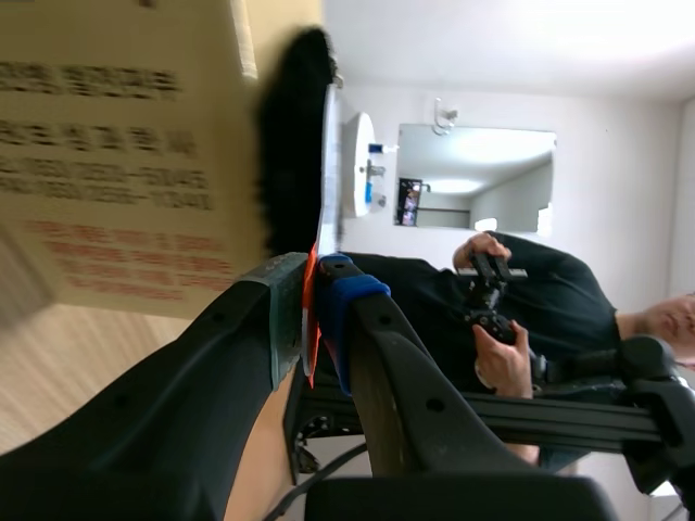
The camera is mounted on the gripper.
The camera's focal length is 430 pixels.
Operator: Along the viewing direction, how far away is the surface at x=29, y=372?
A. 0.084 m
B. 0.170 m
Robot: B
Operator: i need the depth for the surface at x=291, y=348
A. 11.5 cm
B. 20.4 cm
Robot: A
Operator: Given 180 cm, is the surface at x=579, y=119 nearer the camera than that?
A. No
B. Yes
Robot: A
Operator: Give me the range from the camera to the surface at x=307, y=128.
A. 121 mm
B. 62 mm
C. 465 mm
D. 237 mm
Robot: A
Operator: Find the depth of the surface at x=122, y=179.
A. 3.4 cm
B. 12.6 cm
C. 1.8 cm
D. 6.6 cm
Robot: B
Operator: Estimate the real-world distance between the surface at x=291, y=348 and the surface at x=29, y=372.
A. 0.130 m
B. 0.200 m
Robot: A
